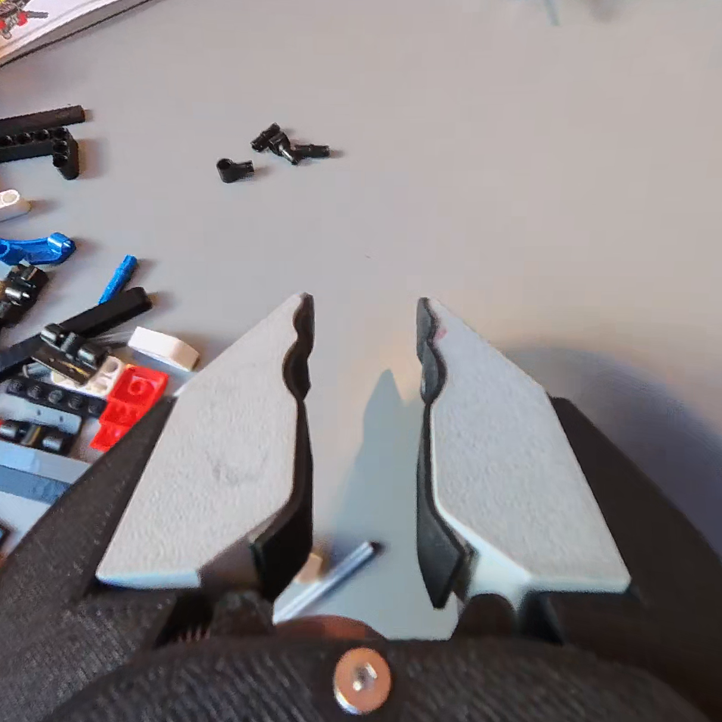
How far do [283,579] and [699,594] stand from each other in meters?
0.057

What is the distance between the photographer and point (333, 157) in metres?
0.224

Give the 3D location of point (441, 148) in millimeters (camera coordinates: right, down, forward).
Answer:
(39, -103, 226)

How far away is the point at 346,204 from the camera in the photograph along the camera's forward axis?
21.6cm

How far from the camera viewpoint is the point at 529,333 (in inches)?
7.81

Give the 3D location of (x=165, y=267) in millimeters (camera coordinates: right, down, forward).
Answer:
(-83, -41, 205)

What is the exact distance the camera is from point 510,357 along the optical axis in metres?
0.195

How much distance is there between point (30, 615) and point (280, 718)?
0.035 m

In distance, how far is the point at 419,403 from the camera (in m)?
0.189

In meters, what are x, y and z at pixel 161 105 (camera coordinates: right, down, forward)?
(-0.097, -0.125, 0.231)

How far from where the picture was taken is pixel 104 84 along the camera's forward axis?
0.768ft

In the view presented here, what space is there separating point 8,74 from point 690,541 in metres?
0.323

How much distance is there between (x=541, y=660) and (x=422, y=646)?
0.042 ft

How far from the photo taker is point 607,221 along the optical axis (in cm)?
21.5

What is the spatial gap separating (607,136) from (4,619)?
276mm

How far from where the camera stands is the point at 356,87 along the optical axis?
237 millimetres

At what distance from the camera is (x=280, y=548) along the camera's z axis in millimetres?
72
